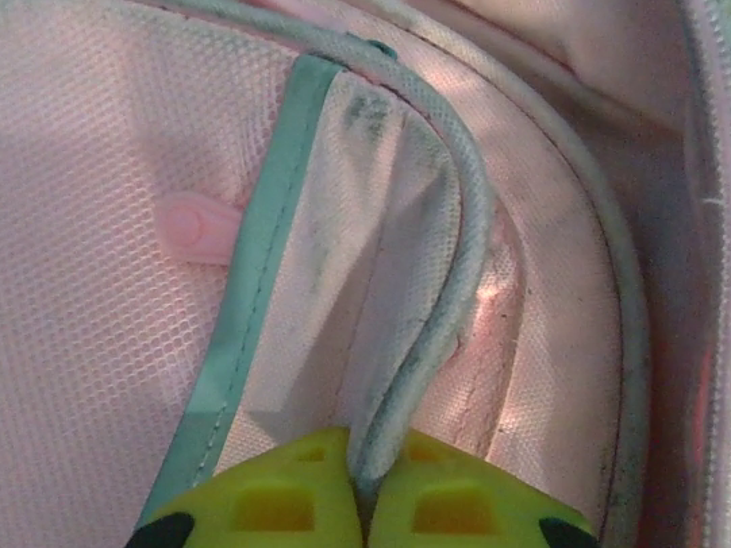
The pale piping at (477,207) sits 0.083 metres from the camera.
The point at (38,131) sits 0.100 metres from the camera.
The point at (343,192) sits 0.093 metres from the camera.
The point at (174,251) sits 0.096 metres from the camera.
